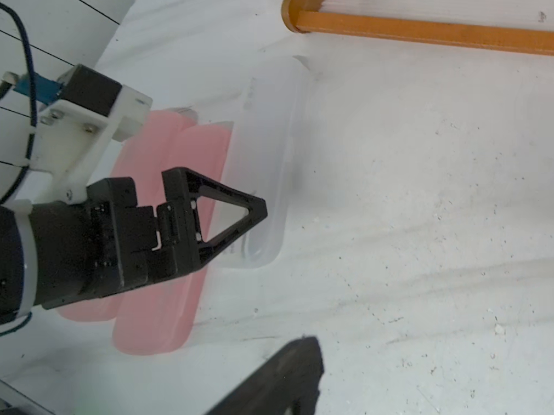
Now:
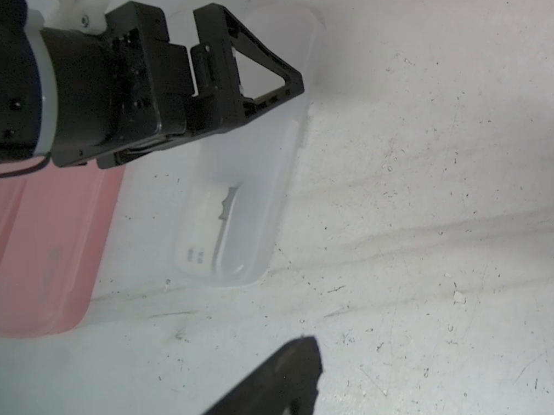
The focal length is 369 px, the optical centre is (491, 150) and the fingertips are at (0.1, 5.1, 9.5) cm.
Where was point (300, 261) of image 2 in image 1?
[365, 295]
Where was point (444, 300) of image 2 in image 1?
[486, 331]
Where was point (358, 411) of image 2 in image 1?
out of view
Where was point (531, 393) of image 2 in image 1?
out of view
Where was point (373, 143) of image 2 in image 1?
[425, 196]
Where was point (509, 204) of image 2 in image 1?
[540, 249]
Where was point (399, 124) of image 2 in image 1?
[447, 179]
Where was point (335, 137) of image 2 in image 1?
[393, 190]
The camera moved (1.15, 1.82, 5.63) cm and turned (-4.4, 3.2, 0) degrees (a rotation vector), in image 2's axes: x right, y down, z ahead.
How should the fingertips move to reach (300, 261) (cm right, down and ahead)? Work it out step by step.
Same point in image 1: (365, 295)
Lens distortion: small
With the camera's turn undone = (365, 295) rotated by (4.4, -3.2, 0) degrees = (345, 266)
Parallax in x = 345 − 300 = 45 px
Pixels from centre = 345 − 491 = -146 px
Depth = (focal length × move right − pixels from centre × move ahead) / parallax = (369 × 1.15 − (-146) × 5.63) / 45 = (424.35 − (-821.98)) / 45 = 1246.33 / 45 = 27.7 cm
Right of the camera ≈ -14.3 cm
Down from the camera ≈ 7.8 cm
Offset = (right, down, depth) − fingertips = (-14.3, 7.8, 27.7) − (0.1, 5.1, 9.5) = (-14.4, 2.7, 18.2) cm
Between the fingers? no
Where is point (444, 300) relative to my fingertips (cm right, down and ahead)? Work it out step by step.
Same point in image 1: (486, 331)
Lens distortion: small
With the camera's turn undone = (486, 331) rotated by (4.4, -3.2, 0) degrees = (466, 297)
Parallax in x = 466 − 444 = 22 px
Pixels from centre = 466 − 491 = -25 px
Depth = (focal length × move right − pixels from centre × move ahead) / parallax = (369 × 1.15 − (-25) × 5.63) / 22 = (424.35 − (-140.75)) / 22 = 565.1 / 22 = 25.7 cm
Right of the camera ≈ -3.3 cm
Down from the camera ≈ 9.8 cm
Offset = (right, down, depth) − fingertips = (-3.3, 9.8, 25.7) − (0.1, 5.1, 9.5) = (-3.4, 4.7, 16.2) cm
Between the fingers? no
